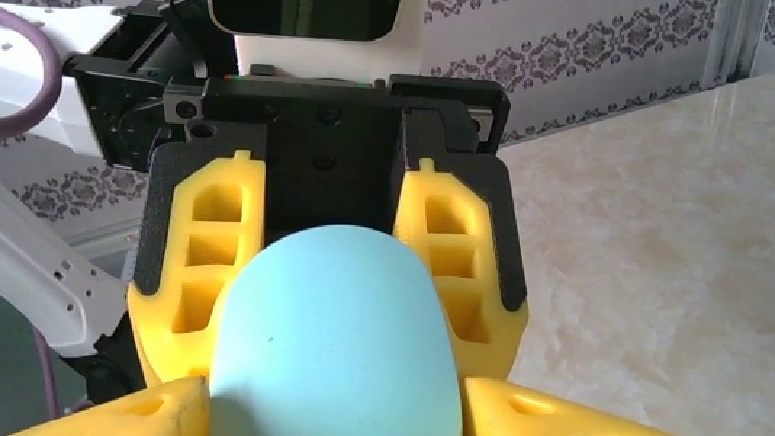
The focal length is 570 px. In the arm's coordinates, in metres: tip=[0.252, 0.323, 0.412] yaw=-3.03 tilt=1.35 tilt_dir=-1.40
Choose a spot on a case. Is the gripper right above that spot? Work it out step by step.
Case: pixel (335, 375)
Spot straight below the gripper: (339, 406)
Error right in the picture ≈ 0.001 m
Error up in the picture ≈ 0.001 m
Picture right, in the arm's axes = (cos(yaw), sin(yaw)) = (cos(-3.03), sin(-3.03)) = (-0.994, -0.111)
Picture up, in the arm's axes = (-sin(yaw), cos(yaw)) = (0.111, -0.994)
Move = error right × picture right + error up × picture up = 0.001 × (-0.994, -0.111) + 0.001 × (0.111, -0.994) = (-0.001, -0.001) m
Goal = tip + move = (0.252, 0.323) + (-0.001, -0.001) = (0.251, 0.322) m
Distance to move = √((-0.001)² + (-0.001)²) = 0.001 m
Lined up (within 0.02 m)? 0.001 < 0.02, so yes
